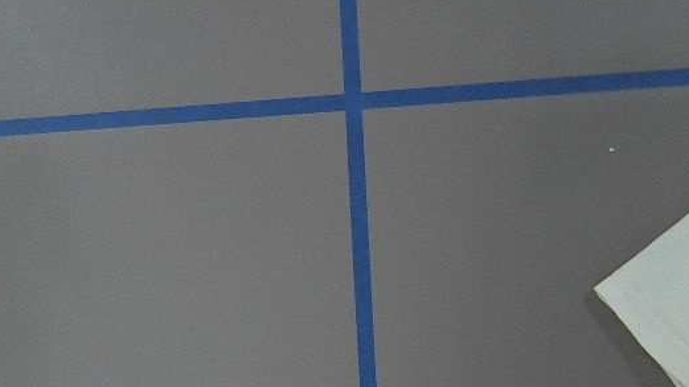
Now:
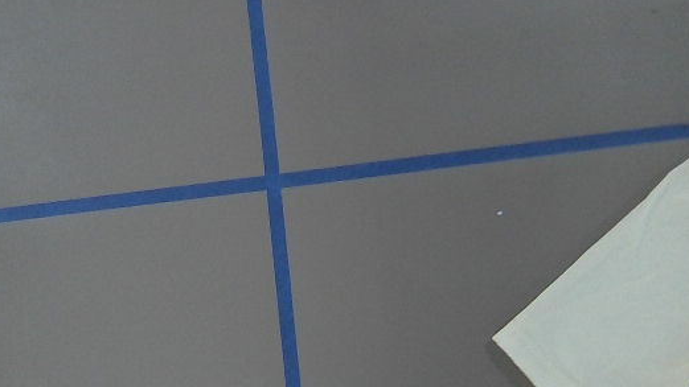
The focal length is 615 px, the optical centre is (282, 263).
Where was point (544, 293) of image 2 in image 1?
[656, 242]
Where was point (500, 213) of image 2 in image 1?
[613, 149]
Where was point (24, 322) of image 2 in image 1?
[68, 246]
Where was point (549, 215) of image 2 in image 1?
[668, 154]
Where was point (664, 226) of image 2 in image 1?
out of view
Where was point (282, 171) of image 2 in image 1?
[364, 90]
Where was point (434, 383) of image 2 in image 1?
[523, 336]
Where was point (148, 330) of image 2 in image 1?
[206, 262]
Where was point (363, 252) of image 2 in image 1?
[452, 186]
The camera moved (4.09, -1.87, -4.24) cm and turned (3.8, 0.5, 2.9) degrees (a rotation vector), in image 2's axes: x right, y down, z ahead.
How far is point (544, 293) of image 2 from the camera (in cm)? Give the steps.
In image 1: (656, 242)
Lens distortion: small
Corrected for the turn = (656, 242) rotated by (-3.8, -0.5, -2.9) degrees = (648, 264)
Disparity in x = 648 - 544 = 104 px
Pixels from centre = 648 - 282 = 366 px
Depth = (focal length × move right - pixels from centre × move ahead) / disparity = (615 × 4.09 - 366 × (-4.24)) / 104 = (2515.35 - (-1551.84)) / 104 = 4067.19 / 104 = 39.1 cm
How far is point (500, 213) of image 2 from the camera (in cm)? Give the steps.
In image 1: (613, 149)
Lens distortion: small
Corrected for the turn = (613, 149) rotated by (-3.8, -0.5, -2.9) degrees = (598, 175)
Disparity in x = 598 - 500 = 98 px
Pixels from centre = 598 - 282 = 316 px
Depth = (focal length × move right - pixels from centre × move ahead) / disparity = (615 × 4.09 - 316 × (-4.24)) / 98 = (2515.35 - (-1339.84)) / 98 = 3855.19 / 98 = 39.3 cm
